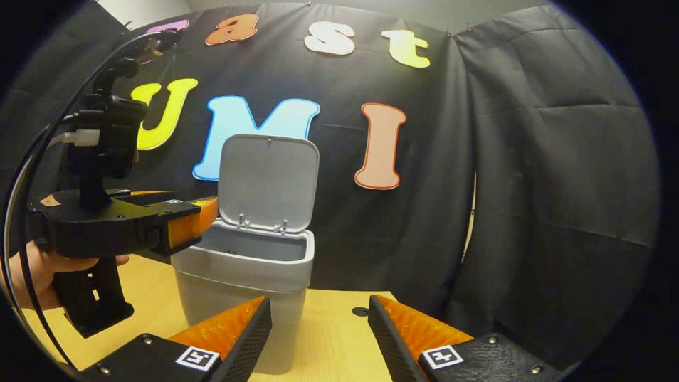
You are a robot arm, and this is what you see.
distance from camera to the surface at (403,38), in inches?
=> 27.4 in, roughly.
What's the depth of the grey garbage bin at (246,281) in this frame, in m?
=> It's about 0.233 m away.
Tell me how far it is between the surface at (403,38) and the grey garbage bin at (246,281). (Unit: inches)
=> That's roughly 40.2 in.
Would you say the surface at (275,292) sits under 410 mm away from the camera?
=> yes
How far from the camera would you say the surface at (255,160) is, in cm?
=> I'd say 39.8 cm.
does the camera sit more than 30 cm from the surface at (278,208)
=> yes
